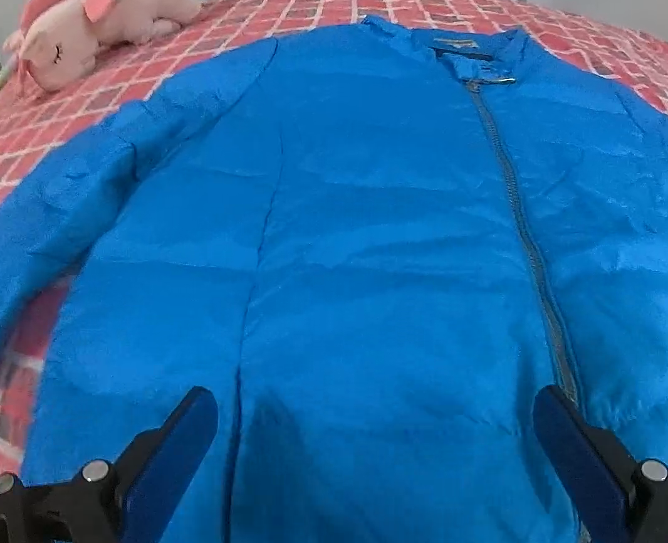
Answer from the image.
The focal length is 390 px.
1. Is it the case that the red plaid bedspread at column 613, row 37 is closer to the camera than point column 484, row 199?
No.
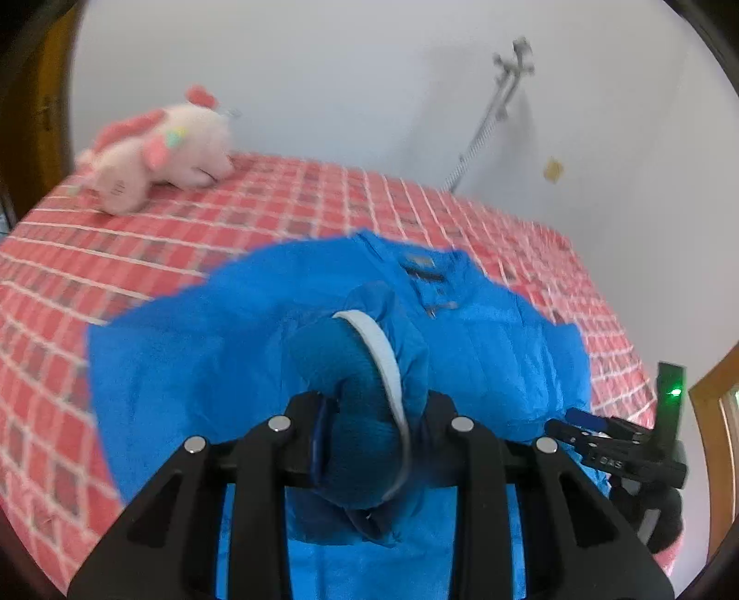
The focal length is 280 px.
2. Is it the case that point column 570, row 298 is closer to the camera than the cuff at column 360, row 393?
No.
